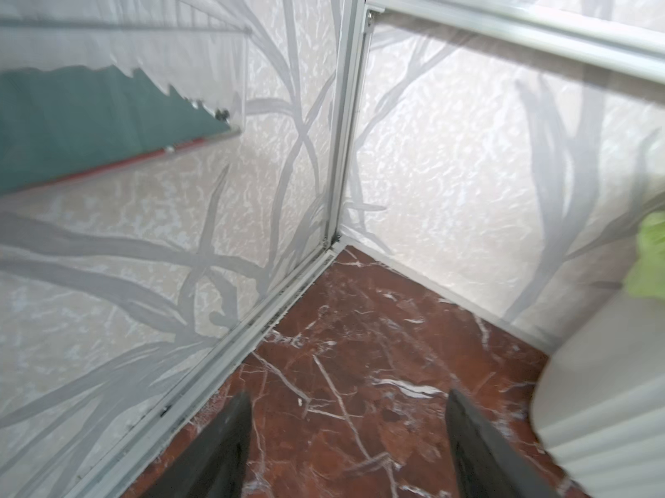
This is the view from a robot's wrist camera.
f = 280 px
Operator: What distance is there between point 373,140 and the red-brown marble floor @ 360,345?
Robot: About 32.4 cm.
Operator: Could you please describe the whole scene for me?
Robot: The view looks into a corner where two pale walls patterned with grey branches meet a reddish-brown, marble-look surface with white veins. A clear container with something green inside is at the upper left, and a white ribbed object with a bit of bright green above it is at the right. Two dark gripper fingers reach in from the bottom edge.
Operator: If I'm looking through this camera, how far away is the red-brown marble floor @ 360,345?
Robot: About 43.7 cm.
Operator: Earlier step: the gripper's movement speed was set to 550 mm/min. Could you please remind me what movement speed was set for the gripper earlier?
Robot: 550 mm/min
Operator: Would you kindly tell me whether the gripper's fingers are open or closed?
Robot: The gripper's fingers are open.
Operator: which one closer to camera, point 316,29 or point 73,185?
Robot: Point 73,185.
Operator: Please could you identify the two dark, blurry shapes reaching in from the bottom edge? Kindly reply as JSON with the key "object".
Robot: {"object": "gripper fingers"}
